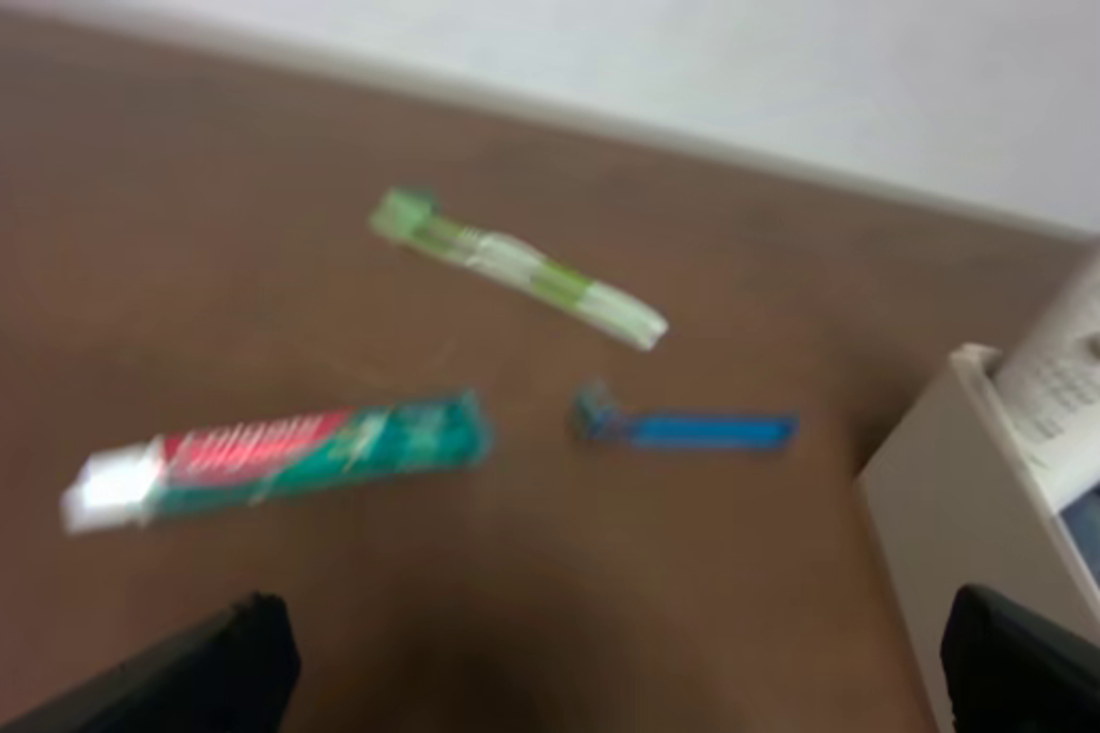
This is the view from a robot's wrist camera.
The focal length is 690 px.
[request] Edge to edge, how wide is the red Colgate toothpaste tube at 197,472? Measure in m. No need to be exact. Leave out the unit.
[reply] 0.03
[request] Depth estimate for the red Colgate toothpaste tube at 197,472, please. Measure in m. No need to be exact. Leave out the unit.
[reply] 0.25
